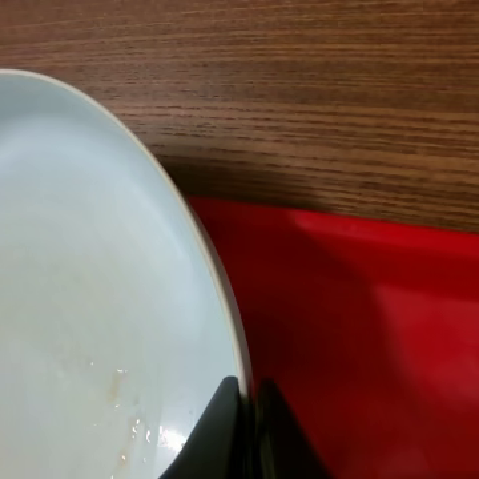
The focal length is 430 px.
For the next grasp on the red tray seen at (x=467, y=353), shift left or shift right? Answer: right
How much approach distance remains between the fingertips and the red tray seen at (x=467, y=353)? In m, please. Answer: 0.014
